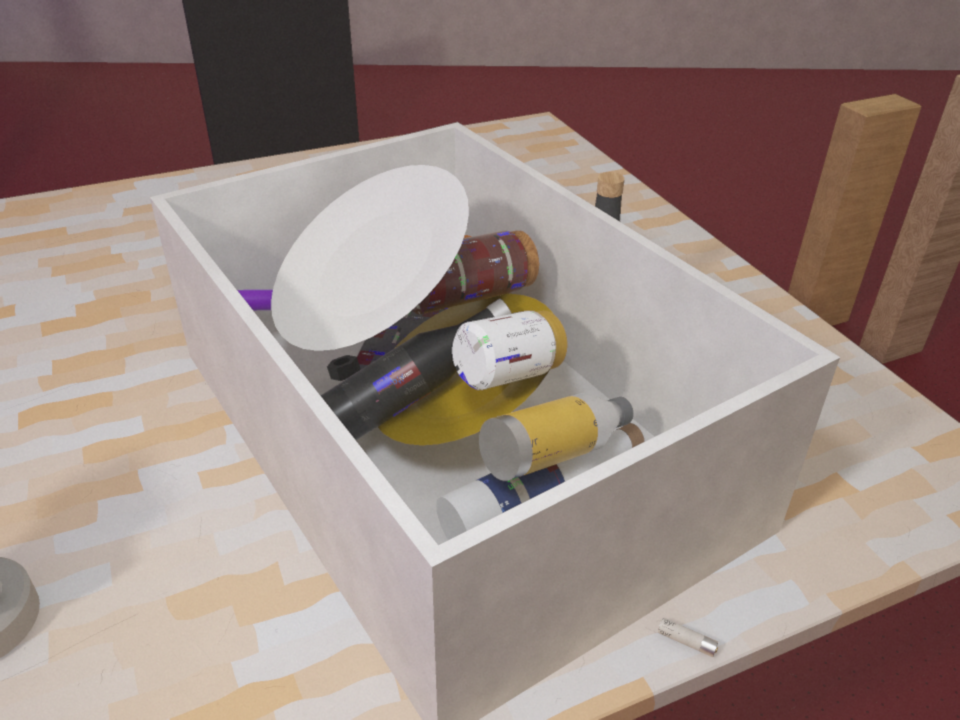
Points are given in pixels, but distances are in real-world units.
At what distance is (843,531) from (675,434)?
327mm

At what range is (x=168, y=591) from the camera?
30.45 inches

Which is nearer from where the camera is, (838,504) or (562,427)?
(562,427)

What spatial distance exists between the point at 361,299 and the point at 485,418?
7.26 inches

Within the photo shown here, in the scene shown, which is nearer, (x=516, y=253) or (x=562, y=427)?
(x=562, y=427)

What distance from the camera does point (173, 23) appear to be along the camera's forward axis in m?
3.71

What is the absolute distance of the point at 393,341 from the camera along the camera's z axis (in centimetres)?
104.8

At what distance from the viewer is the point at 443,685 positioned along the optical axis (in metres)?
0.62

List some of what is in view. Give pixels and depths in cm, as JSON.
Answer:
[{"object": "plate", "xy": [369, 257], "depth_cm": 91.5}]

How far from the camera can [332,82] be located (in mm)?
2723

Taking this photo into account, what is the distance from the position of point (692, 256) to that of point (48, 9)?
354.1 centimetres

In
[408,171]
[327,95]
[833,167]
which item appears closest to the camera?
[408,171]

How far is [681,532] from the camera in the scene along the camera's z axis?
709 millimetres

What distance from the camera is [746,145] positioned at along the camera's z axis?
10.352ft

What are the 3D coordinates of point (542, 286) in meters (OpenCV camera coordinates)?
(0.077, -0.091, 1.034)

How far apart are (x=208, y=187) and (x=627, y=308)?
485 mm

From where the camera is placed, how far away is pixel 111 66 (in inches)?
148.16

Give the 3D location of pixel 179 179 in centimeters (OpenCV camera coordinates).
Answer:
(-51.9, -31.2, 144.9)
